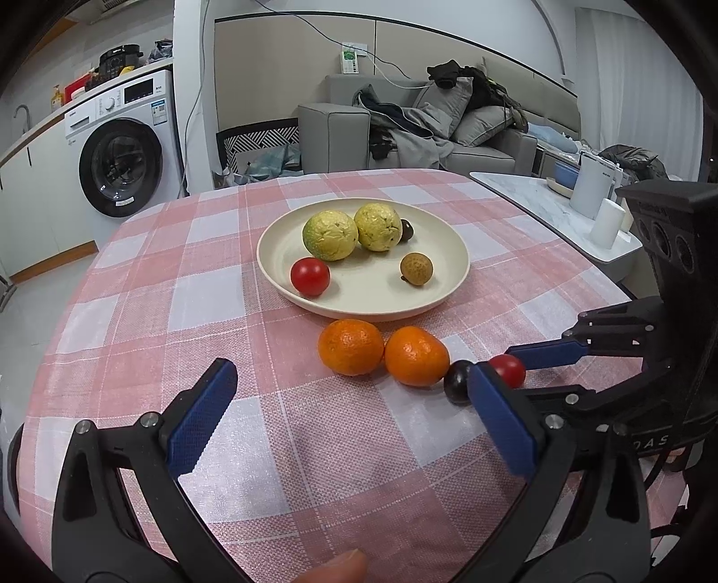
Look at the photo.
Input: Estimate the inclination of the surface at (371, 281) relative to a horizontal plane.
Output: 1 degree.
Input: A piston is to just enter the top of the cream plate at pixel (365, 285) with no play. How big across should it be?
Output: 18.9 cm.
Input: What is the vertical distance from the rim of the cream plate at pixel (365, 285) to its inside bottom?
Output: 2.4 cm.
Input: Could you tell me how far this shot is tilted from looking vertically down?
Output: 49 degrees.
